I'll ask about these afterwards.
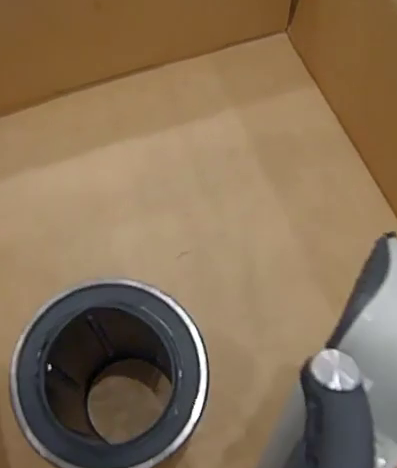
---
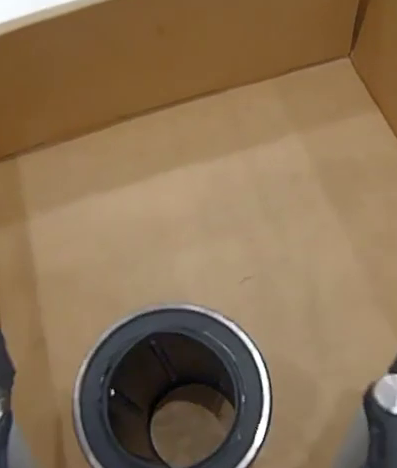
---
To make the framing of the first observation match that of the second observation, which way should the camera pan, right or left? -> left
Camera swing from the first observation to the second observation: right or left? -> left
